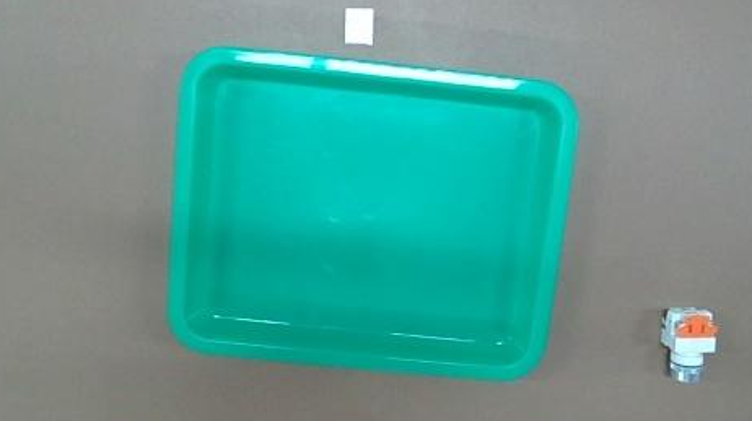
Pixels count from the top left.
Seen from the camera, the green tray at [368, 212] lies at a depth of 56.8 cm.
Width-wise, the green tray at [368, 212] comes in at 33.5 cm.
